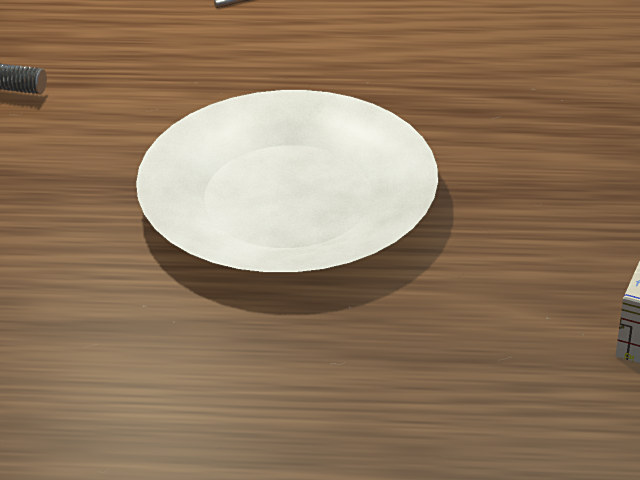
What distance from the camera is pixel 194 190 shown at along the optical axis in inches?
33.52

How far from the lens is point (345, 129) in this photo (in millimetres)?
885

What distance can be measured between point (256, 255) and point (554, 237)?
15.7 cm

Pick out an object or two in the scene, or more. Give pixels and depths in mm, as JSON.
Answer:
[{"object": "plate", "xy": [287, 181], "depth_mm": 860}]

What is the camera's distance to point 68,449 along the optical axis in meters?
0.715

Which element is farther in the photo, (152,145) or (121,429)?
(152,145)

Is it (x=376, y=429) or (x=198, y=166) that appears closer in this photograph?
(x=376, y=429)

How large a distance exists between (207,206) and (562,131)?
0.690 feet

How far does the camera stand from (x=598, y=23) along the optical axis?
98.6 cm

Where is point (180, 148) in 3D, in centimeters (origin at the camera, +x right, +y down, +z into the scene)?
(-7.7, -5.1, 87.0)

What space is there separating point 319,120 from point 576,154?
0.146 m

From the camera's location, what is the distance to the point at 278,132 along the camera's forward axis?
0.889m

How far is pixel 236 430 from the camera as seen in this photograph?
0.722 metres

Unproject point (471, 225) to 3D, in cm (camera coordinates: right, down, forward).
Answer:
(8.0, -0.8, 83.4)

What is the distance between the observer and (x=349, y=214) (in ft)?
2.745

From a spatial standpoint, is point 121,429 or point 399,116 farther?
point 399,116

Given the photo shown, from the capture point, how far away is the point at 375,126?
0.881m

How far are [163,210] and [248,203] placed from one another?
0.048 meters
